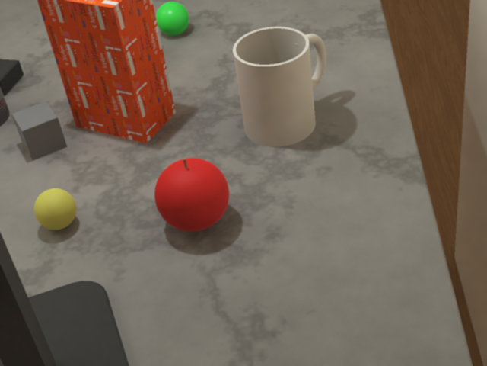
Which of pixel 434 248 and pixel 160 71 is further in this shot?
pixel 160 71

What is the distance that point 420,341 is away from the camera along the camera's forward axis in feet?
2.08

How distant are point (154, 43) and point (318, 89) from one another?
7.72 inches

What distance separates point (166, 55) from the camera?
1.02 meters

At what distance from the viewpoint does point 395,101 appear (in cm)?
88.7

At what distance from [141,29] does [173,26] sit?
21.3cm

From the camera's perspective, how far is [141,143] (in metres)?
0.88

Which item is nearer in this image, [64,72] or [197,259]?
[197,259]

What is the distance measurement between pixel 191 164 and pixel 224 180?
0.110 feet

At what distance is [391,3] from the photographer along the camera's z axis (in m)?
2.52

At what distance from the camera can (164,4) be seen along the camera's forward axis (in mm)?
1038

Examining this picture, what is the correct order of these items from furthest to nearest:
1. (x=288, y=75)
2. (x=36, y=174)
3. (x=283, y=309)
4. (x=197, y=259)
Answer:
(x=36, y=174) > (x=288, y=75) > (x=197, y=259) > (x=283, y=309)

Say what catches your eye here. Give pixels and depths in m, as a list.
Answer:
- cube (39,130): 0.868 m

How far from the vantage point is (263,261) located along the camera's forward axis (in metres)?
0.72

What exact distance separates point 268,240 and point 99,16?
275 millimetres

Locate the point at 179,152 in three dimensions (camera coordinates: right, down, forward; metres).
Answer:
(-0.068, -0.032, 0.862)

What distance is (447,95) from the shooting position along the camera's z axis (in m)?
2.10

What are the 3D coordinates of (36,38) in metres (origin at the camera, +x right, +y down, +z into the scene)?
(-0.280, -0.195, 1.101)
